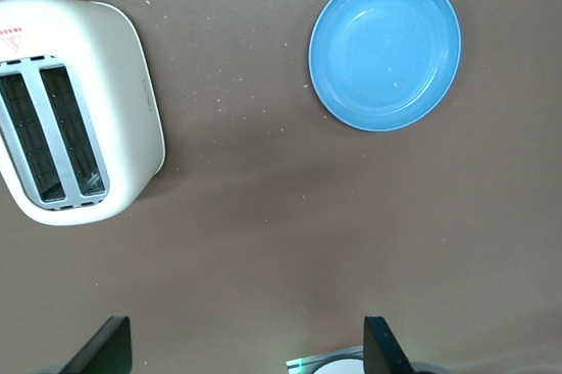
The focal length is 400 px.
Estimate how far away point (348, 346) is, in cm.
69.4
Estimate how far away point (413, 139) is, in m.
0.568
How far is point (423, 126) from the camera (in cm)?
56.3
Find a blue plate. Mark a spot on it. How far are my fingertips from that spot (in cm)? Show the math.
Where the fingertips would meet: pixel (248, 325), depth ≈ 16.4 cm
Blue plate: pixel (385, 49), depth ≈ 52.0 cm
Ahead = object depth - fingertip depth = 52.0 - 16.4 = 35.6 cm
Right of the fingertips ≈ 15.7 cm
Down from the fingertips ≈ -22.9 cm
Total distance = sqrt(ahead^2 + right^2 + down^2) = sqrt(35.6^2 + 15.7^2 + (-22.9)^2) = 45.1 cm
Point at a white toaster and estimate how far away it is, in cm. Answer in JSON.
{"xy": [53, 68], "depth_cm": 37.3}
